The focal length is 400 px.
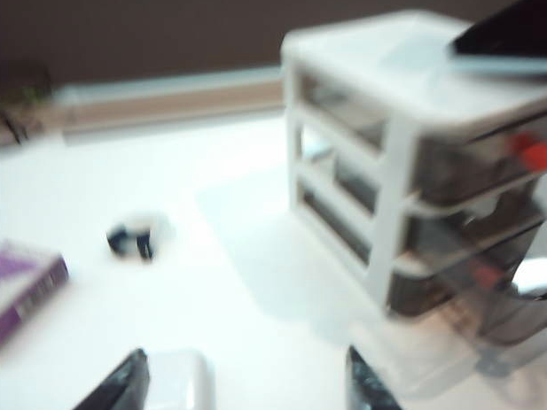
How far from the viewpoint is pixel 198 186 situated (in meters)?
0.418

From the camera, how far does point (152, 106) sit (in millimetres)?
581

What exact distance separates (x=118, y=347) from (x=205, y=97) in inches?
16.48

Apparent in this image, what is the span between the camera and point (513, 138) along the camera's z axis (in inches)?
8.48

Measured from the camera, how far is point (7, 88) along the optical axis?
56.3 cm

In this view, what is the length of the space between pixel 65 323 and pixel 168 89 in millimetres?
430

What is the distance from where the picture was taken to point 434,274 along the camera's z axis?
258 millimetres

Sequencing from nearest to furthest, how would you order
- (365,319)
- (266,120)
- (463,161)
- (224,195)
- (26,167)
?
(463,161) → (365,319) → (224,195) → (26,167) → (266,120)

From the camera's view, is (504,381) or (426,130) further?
(504,381)

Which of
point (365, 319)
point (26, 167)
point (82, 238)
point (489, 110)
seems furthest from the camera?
point (26, 167)

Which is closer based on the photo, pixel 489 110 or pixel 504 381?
pixel 489 110

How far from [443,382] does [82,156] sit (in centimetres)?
43.0

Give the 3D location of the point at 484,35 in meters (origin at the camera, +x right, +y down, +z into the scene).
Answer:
(0.116, -0.093, 0.219)

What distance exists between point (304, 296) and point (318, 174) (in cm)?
9.3

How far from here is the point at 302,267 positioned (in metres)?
0.321

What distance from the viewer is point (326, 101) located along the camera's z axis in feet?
0.942

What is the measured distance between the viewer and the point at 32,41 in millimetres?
534

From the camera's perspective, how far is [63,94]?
0.591 metres

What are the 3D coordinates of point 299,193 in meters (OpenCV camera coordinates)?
(0.023, -0.010, 0.354)

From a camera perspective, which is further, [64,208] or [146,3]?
[146,3]

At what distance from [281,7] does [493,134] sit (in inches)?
18.48

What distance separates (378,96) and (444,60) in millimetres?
64

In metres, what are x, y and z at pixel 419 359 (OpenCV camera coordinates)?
(0.093, 0.098, 0.255)
